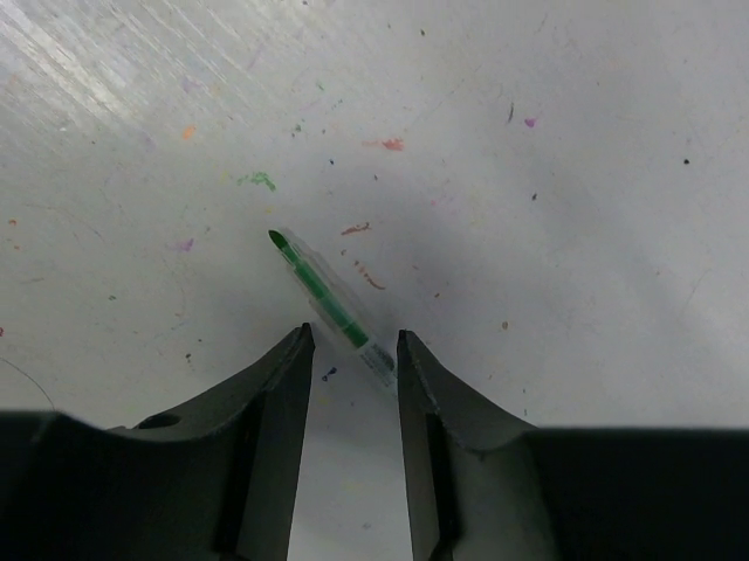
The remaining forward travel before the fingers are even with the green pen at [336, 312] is 0.7cm.
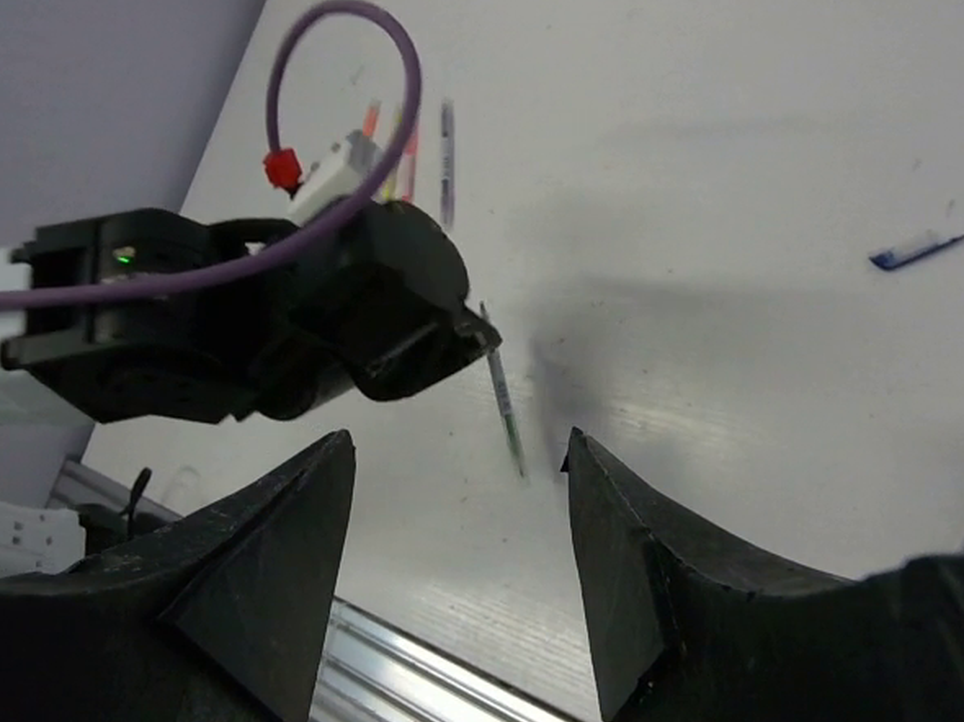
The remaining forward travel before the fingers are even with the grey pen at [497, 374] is 24.6cm.
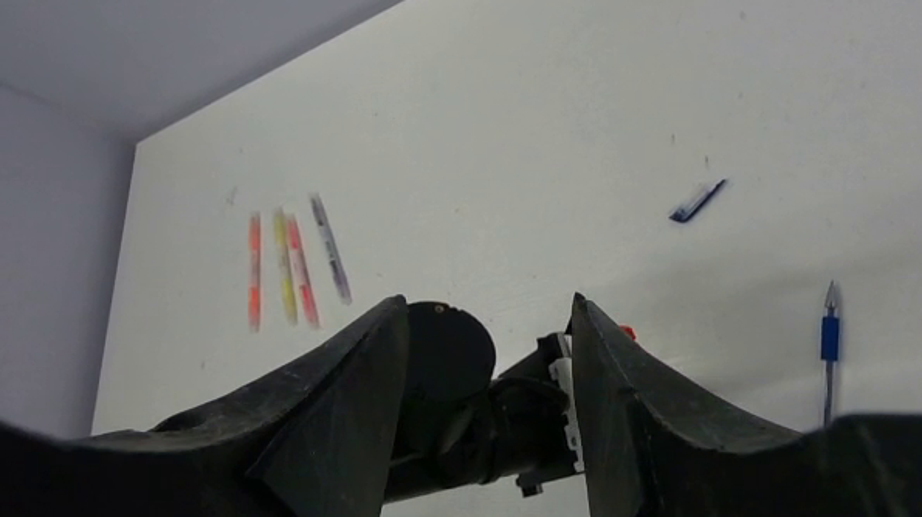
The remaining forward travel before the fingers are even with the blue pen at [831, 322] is 13.6cm.
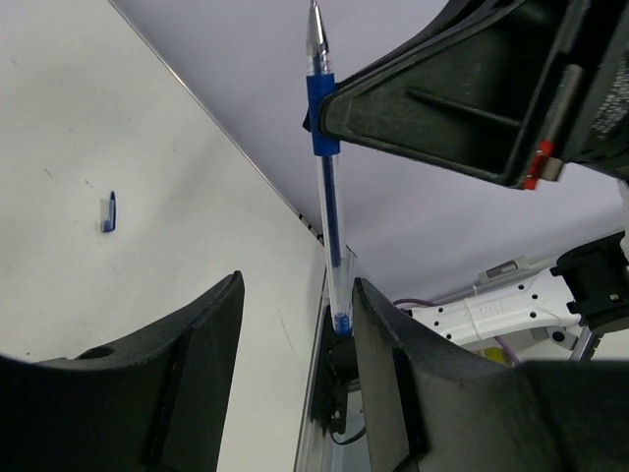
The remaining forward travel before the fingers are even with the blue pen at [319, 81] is 5.2cm.
